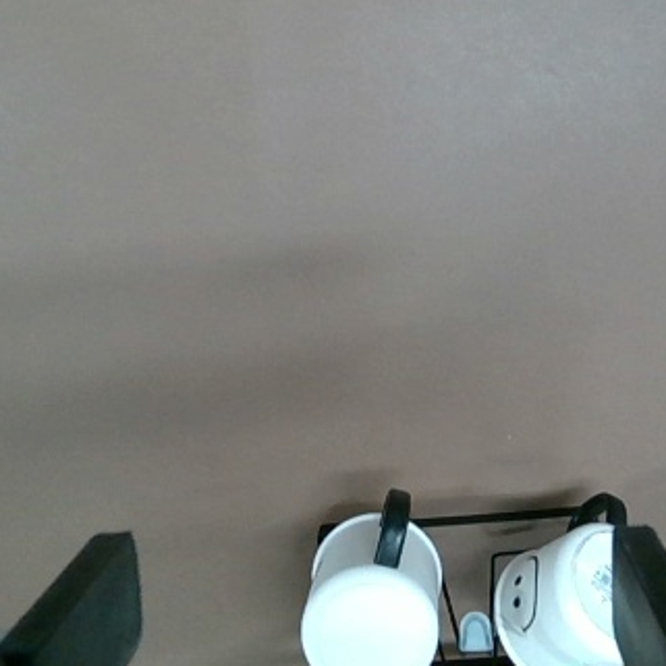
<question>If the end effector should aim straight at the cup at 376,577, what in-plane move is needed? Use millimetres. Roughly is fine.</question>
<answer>left: 20 mm and down: 180 mm</answer>
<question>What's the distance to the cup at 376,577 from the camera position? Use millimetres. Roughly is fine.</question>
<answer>about 495 mm</answer>
